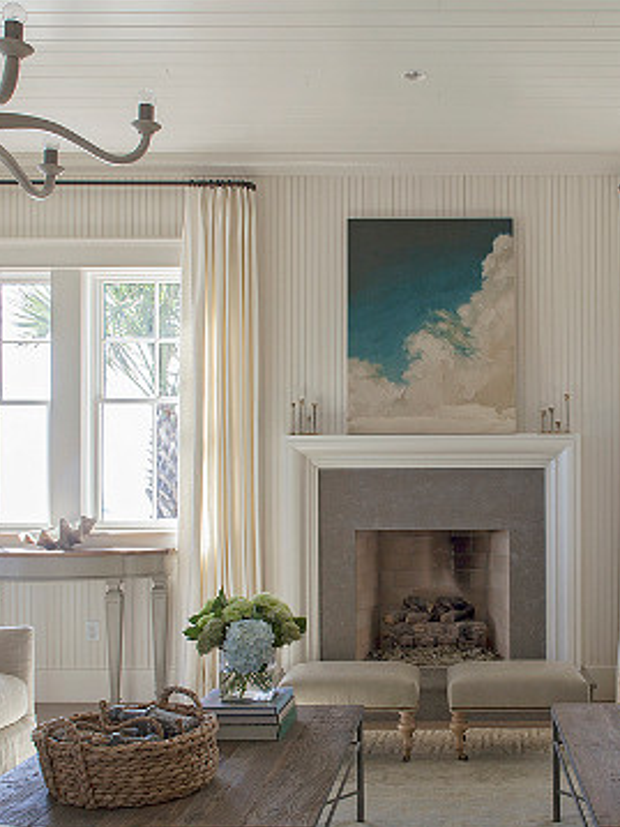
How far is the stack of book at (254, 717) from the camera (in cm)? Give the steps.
Edge pixels: (203, 707), (296, 704)
True size ≈ 26.9 cm
Apparent size = √((296 - 203)² + (707 - 704)²) = 93 px
Focal length ≈ 1050 px
Distance = focal length × true size / apparent size = 1050 × 26.9 / 93 = 303.7 cm
